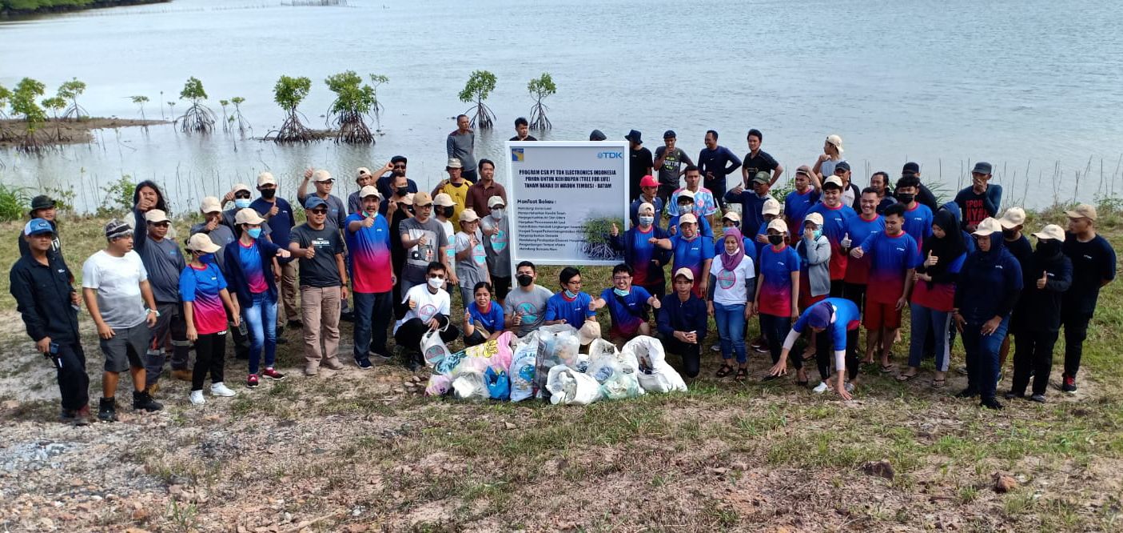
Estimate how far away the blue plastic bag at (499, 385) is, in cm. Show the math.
Endpoints: (493, 366), (493, 400)
Real size ≈ 30.8 cm
Size in pixels = 400 − 366 = 34 px
Focal length ≈ 880 px
Distance = focal length × real size / size in pixels = 880 × 30.8 / 34 = 797.2 cm
